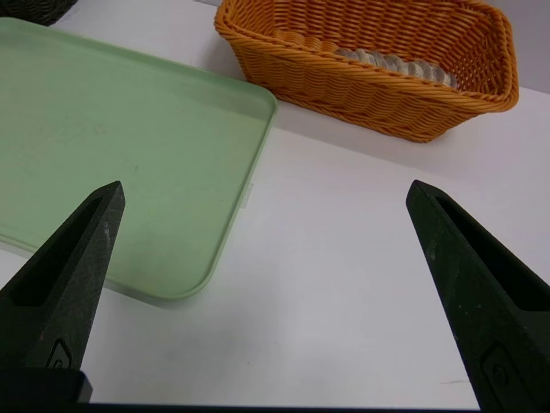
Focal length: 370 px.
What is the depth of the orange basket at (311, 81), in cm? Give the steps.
Real size ≈ 26.3 cm
Edges: (243, 71), (516, 71)
Size in pixels = 516 - 243 = 273 px
Distance from the camera = focal length * real size / size in pixels = 370 * 26.3 / 273 = 35.6 cm
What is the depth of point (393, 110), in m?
0.375
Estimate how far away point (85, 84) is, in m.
0.416
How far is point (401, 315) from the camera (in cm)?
29.8
